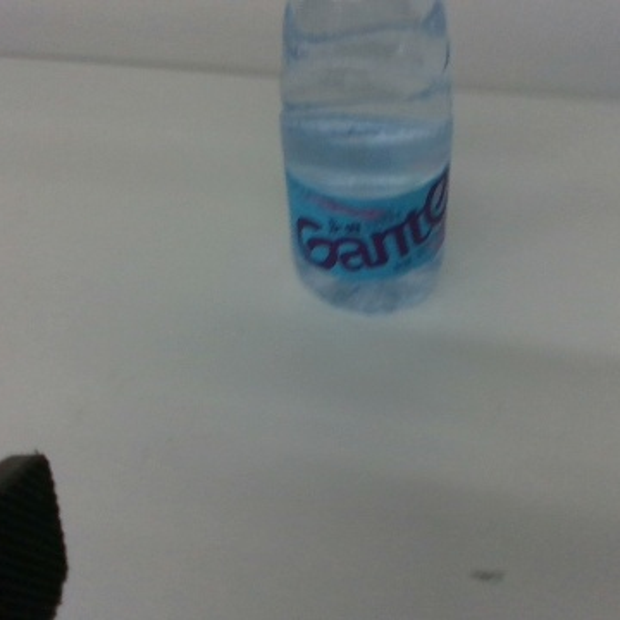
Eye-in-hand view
Given the gripper's current pointing direction, how far ahead of the fingertips is the bottle near (367, 102)?
A. 0.178 meters
B. 0.082 meters
C. 0.017 meters
D. 0.038 meters
A. 0.178 meters
Based on the wrist camera, what up or down move of the end effector aligns it with the bottle near (367, 102)?
A. 0.047 meters down
B. 0.047 meters up
B. 0.047 meters up
Relative to the gripper, how far over to the left or right is the bottle near (367, 102)?
0.007 meters to the right
